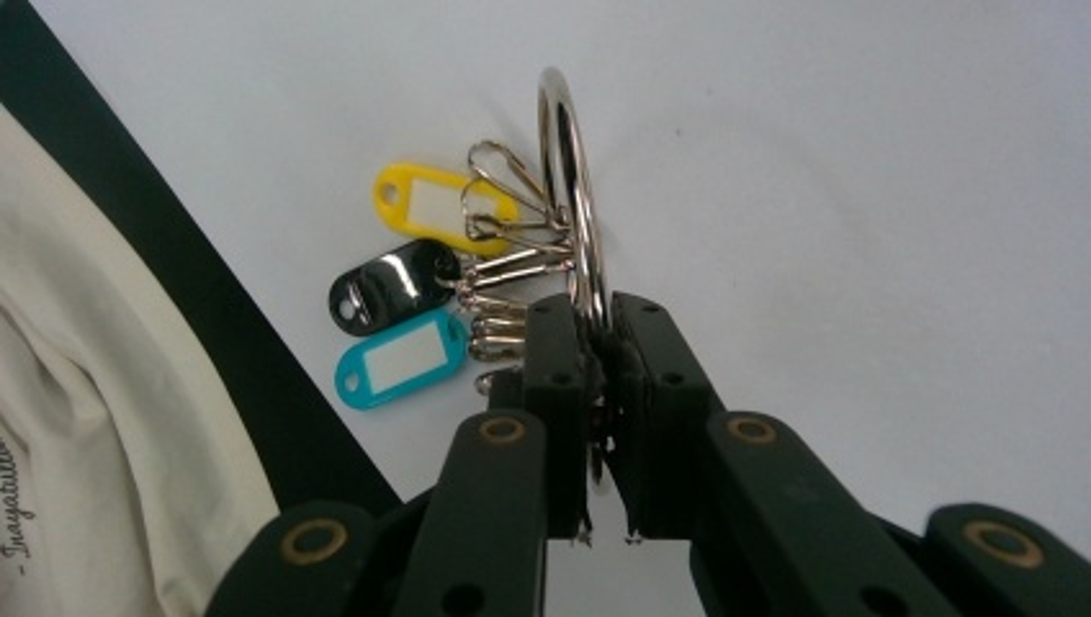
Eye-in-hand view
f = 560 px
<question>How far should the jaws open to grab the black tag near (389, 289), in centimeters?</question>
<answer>About 2.2 centimeters across.</answer>
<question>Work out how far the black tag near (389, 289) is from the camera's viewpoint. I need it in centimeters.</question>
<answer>17.6 centimeters from the camera.</answer>
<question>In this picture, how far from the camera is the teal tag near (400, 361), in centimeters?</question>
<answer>It's about 17.7 centimeters away.</answer>
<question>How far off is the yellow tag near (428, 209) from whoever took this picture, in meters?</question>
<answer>Maybe 0.174 meters.</answer>
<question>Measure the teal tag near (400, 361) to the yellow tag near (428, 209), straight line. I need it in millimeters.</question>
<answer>Straight line: 49 millimeters.</answer>
